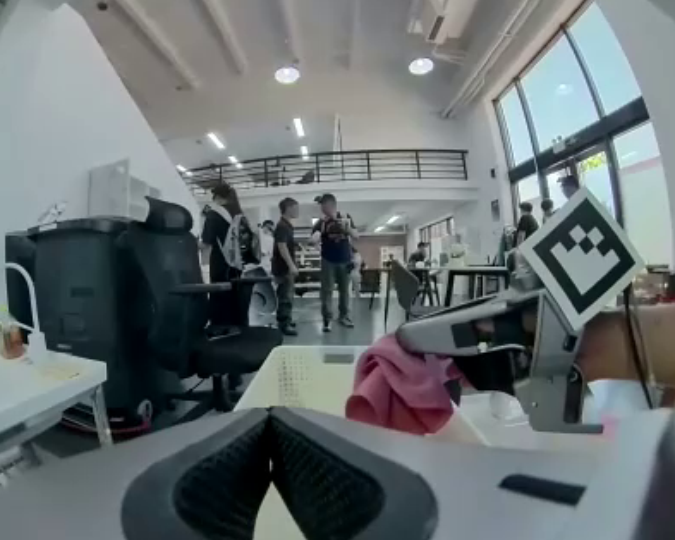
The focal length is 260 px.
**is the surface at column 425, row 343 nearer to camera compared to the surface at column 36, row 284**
yes

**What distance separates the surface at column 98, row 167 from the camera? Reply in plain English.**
Estimated at 177 cm.

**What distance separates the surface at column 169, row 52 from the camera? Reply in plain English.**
About 397 cm from the camera.

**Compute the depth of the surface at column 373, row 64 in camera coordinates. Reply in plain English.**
Its depth is about 548 cm.

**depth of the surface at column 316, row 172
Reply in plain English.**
Close to 613 cm.

